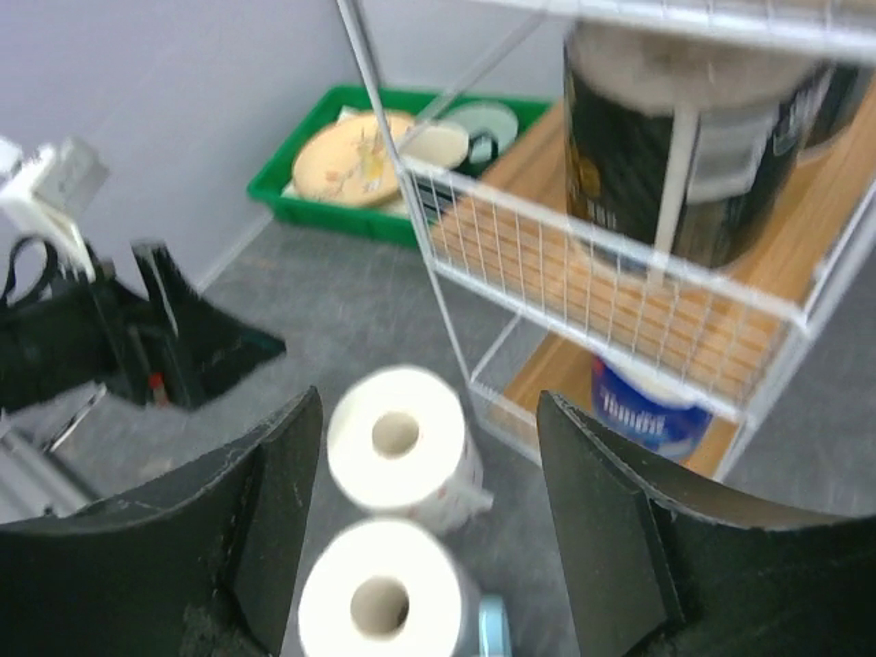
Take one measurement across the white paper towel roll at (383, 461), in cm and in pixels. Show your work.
Real span ≈ 10.4 cm
Edge pixels: (335, 479), (467, 431)
Span in pixels = √((467 - 335)² + (479 - 431)²) = 140 px
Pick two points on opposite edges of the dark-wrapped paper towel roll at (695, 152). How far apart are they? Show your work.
Real span ≈ 9.0 cm
Edge pixels: (567, 132), (790, 167)
Span in pixels = √((790 - 567)² + (167 - 132)²) = 226 px
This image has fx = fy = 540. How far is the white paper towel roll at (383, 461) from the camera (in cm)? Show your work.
Distance = focal length × real span / span in pixels = 540 × 10.4 / 140 = 40.1 cm
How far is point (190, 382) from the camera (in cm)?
30.8
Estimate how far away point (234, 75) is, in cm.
70.3
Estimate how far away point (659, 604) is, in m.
0.071
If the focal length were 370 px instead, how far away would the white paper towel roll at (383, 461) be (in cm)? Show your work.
Distance = focal length × real span / span in pixels = 370 × 10.4 / 140 = 27.5 cm
